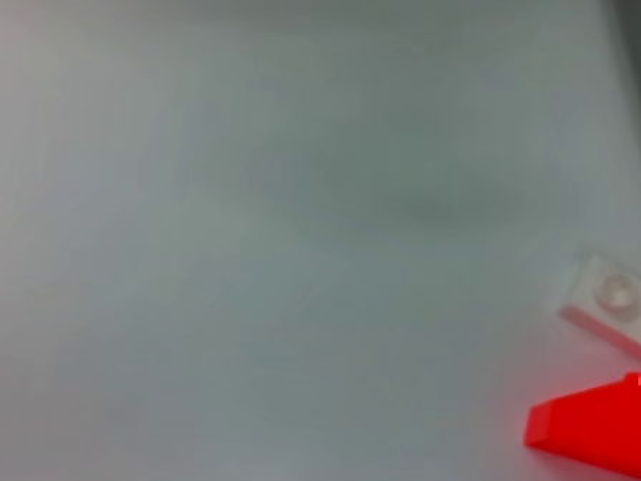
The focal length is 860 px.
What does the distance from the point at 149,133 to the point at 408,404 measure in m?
0.098

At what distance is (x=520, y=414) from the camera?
219mm

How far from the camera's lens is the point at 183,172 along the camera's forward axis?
229 mm

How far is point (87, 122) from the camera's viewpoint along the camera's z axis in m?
0.230

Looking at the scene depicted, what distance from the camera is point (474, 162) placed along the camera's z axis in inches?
9.36

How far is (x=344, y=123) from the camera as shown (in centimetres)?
23.7

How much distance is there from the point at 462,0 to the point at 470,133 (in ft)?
0.136

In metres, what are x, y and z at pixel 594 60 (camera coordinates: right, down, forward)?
(0.078, -0.051, 0.248)

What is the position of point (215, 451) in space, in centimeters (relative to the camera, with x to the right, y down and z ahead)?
(-2.5, 5.1, 20.9)

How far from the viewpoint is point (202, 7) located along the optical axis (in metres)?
0.243

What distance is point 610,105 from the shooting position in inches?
9.65

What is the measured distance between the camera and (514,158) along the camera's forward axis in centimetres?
23.9

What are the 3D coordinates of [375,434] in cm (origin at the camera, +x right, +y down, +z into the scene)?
(1.4, 4.8, 21.4)

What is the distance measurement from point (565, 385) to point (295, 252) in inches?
3.06

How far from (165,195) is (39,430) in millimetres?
65

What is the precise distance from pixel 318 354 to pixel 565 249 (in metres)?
0.073

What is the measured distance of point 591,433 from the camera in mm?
206

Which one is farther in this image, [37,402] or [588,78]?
[588,78]
